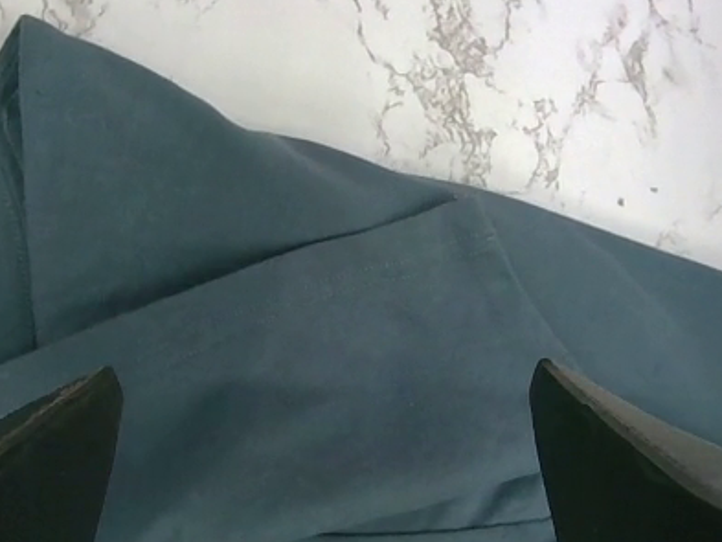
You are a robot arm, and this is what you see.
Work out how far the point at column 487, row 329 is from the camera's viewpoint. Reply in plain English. As far as I can tell, the point at column 487, row 329 is 27.0cm from the camera.
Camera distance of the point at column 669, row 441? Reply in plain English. The point at column 669, row 441 is at a depth of 10.2cm.
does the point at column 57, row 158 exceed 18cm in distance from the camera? yep
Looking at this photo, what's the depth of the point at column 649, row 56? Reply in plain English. The point at column 649, row 56 has a depth from the camera of 36.4cm.
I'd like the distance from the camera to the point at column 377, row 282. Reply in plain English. The point at column 377, row 282 sits 25.4cm from the camera.
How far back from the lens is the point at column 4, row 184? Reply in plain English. As far as I can tell, the point at column 4, row 184 is 23.0cm from the camera.
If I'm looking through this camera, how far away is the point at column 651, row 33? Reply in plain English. The point at column 651, row 33 lies at roughly 36.7cm from the camera.
